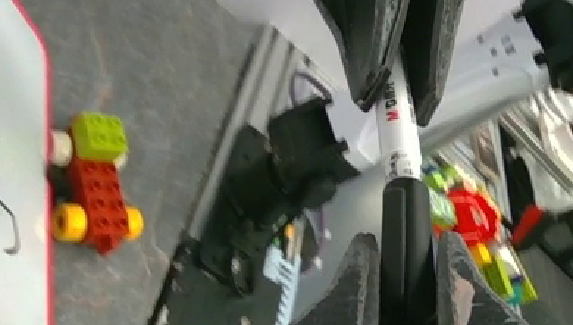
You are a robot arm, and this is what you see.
1. Depth to point (52,272), please. Answer in millimetres.
482
2. Depth to point (37,90), please. Answer in millimetres.
527
3. Depth to point (387,153), please. Answer in millimetres.
154
4. Depth to point (387,230), please. Answer in millimetres.
136
5. Depth to point (276,146), please. Answer in millimetres.
594
6. Depth to point (325,131), please. Answer in millimetres.
573
7. How far is point (271,291) from where the picture was taken? Answer in millimetres.
644
8. How far from point (387,153) is point (52,272)? Answer in millimetres.
384
